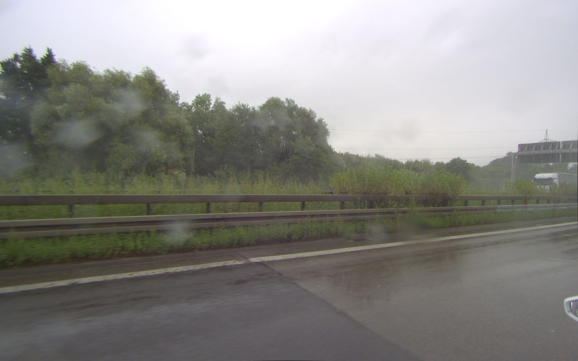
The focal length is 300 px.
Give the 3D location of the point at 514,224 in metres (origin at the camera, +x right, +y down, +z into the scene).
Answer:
(8.52, 1.54, 11.29)

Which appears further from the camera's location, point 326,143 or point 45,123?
point 326,143

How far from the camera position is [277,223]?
742cm

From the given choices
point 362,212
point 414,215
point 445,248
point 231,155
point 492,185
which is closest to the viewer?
point 362,212

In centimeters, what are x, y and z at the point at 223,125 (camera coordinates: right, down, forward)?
(-886, -709, 3853)

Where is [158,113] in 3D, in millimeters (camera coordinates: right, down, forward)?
(-16123, -8127, 36059)

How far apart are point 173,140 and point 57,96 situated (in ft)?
38.2

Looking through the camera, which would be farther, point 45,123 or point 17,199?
point 45,123

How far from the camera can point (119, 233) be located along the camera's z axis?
5898 millimetres

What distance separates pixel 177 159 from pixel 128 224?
91.5 ft

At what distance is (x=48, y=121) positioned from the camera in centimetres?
2988

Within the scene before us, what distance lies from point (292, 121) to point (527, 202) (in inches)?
1264

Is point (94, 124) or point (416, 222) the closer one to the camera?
point (416, 222)

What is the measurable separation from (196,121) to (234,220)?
4691cm

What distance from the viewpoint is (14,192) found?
626cm

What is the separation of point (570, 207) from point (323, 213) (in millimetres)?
16863

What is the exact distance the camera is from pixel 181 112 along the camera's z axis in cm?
3411

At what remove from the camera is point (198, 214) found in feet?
21.5

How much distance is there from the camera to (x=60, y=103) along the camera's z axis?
2840 centimetres

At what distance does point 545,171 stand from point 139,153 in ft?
195

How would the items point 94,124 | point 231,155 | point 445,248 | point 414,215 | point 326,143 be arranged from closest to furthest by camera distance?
point 414,215 → point 445,248 → point 94,124 → point 231,155 → point 326,143

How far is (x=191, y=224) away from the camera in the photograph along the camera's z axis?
21.2 ft

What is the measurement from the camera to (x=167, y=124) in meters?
32.8
